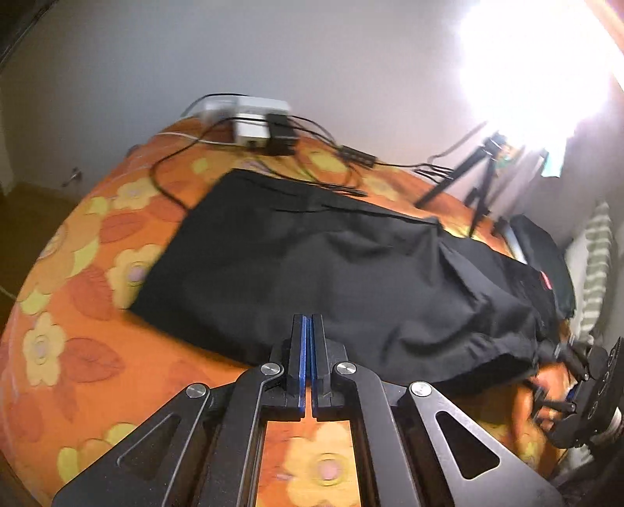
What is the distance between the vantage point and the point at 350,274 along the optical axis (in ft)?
0.719

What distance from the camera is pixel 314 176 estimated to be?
0.324 meters

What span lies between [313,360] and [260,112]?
35.8cm

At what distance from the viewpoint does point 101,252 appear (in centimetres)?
16.4

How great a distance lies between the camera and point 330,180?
0.329 metres

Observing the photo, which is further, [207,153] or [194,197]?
[207,153]

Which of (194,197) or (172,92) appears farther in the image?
(172,92)

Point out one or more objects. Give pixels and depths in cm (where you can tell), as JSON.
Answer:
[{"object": "black pants", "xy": [312, 265], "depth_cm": 21.3}, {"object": "bed", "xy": [70, 343]}, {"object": "tripod", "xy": [484, 187], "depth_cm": 29.9}, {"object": "white power adapter", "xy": [257, 124], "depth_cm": 31.0}]

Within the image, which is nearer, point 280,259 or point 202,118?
point 280,259

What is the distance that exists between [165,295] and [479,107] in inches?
22.48

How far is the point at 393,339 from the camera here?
185 millimetres

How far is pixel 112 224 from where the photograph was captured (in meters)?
0.186

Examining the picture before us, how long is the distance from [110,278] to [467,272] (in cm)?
37.7

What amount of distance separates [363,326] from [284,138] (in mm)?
272

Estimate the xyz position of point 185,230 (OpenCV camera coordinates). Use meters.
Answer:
(-0.113, -0.027, 0.203)

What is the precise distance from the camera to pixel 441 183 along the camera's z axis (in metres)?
0.323

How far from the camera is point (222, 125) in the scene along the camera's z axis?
0.336m

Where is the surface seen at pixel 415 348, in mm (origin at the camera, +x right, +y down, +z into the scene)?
(93, 77, 184)
